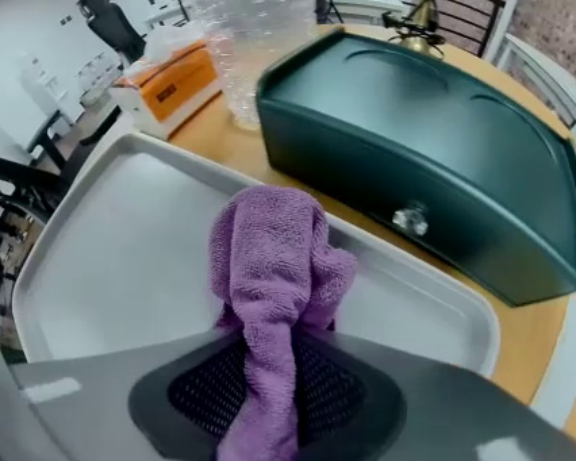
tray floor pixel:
column 116, row 246
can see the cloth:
true
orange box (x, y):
column 171, row 81
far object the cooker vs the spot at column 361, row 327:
cooker not visible
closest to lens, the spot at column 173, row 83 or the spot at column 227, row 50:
the spot at column 227, row 50
